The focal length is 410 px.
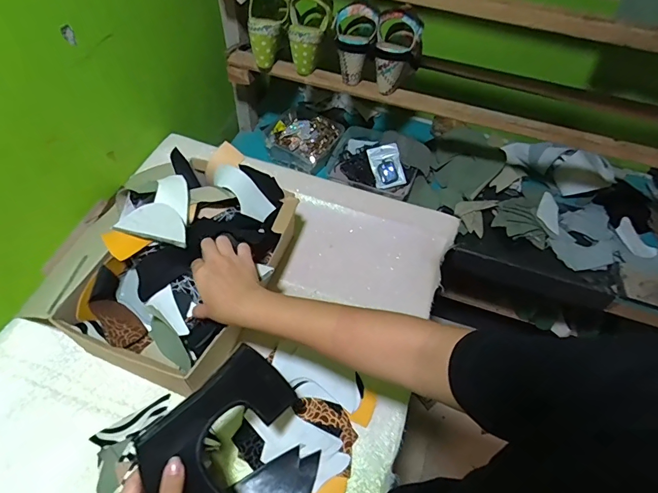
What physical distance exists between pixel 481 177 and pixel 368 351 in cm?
71.7

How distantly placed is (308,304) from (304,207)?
349 millimetres

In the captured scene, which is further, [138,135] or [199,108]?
[199,108]

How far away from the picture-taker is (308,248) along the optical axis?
0.73 meters

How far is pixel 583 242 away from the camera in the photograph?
2.927ft

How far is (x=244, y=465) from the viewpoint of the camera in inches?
20.50

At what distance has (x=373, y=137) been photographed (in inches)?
39.88

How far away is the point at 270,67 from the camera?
81.7 cm

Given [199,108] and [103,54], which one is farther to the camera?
[199,108]

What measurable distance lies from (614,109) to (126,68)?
36.48 inches

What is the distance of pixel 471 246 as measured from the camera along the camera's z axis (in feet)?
2.93

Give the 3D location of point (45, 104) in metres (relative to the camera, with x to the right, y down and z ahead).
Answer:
(-0.385, -0.193, 0.552)

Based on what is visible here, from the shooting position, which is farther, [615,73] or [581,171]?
[581,171]

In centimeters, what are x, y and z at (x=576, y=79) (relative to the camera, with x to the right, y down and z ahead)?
(55.1, -37.1, 90.3)

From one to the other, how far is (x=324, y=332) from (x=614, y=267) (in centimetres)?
75.5

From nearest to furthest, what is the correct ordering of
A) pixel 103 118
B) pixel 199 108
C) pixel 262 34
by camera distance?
pixel 103 118
pixel 262 34
pixel 199 108

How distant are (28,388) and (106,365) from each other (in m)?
0.10

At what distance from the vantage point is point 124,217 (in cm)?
55.9

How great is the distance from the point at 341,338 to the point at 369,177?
57.0 centimetres

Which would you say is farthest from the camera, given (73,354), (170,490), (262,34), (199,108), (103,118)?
(199,108)

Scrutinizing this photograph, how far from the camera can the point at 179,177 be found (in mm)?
606

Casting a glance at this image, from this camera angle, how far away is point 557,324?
1.20m

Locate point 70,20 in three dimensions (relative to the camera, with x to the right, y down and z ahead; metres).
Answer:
(-0.357, -0.312, 0.559)
